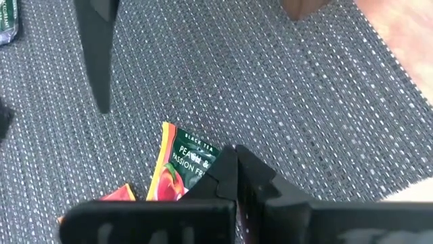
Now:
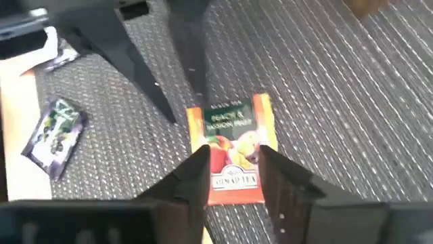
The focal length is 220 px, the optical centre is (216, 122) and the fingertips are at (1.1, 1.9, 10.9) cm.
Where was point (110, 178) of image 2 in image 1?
[39, 183]
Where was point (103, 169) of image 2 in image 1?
[30, 172]
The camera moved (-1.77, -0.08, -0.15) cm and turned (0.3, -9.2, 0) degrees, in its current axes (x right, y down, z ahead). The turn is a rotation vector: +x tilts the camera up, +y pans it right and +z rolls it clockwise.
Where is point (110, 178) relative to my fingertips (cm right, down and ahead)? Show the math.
Same point in image 1: (39, 183)
Lens distortion: small, but the point shifts too little to triangulate reliably
Depth by eye ≈ 19.9 cm
Right of the camera = (x - centre x) × depth / focal length = (110 - 216) × 19.9 / 220 = -9.6 cm
Down from the camera = (y - centre y) × depth / focal length = (178 - 122) × 19.9 / 220 = 5.1 cm
From the fingertips = (right, down, depth) - fingertips = (-9.6, 5.1, 19.9) - (1.1, 1.9, 10.9) = (-10.7, 3.2, 9.0) cm
Between the fingers? no
